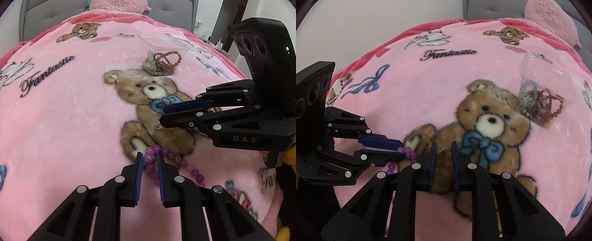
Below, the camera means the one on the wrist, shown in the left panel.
In this image, which is closer: the earring at column 159, row 127 or point column 257, row 120? -> point column 257, row 120
How much distance separates the camera from the pink bear blanket at column 72, row 115 (metres)? -> 0.15 meters
Depth reading at point column 107, row 193 (metres)? -> 0.06 meters
how much further is point column 198, row 140 than point column 153, row 161 from the cam
In metres, please. -> 0.04 meters
